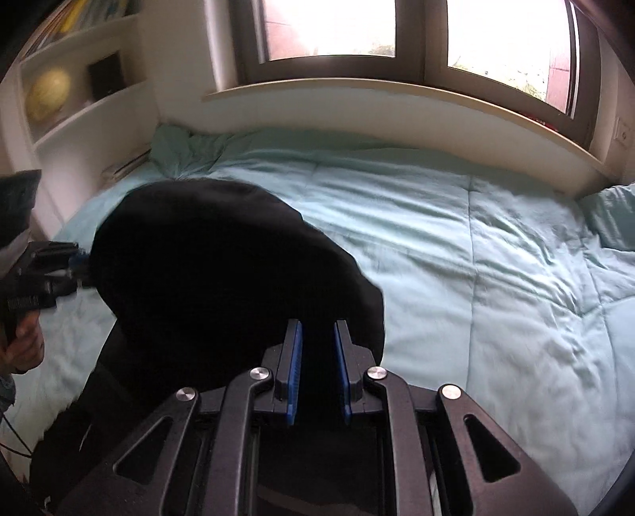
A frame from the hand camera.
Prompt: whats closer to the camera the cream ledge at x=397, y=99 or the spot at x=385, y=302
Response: It's the spot at x=385, y=302.

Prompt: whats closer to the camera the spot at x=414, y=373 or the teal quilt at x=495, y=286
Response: It's the spot at x=414, y=373.

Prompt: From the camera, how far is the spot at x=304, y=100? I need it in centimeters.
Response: The depth is 55.7 cm.

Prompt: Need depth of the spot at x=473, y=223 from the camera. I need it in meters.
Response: It's 0.420 m away.

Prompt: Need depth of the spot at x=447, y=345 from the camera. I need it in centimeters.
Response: 28.7 cm, roughly.

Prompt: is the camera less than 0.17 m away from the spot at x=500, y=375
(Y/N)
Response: N.

